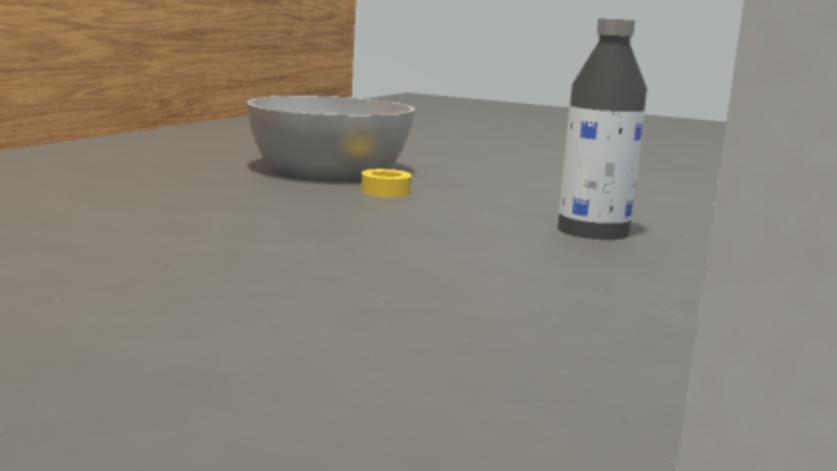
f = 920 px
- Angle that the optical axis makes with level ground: 14 deg
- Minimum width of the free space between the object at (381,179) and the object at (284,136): 19 mm
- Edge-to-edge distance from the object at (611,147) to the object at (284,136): 217 mm
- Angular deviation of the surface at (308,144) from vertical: 18 deg
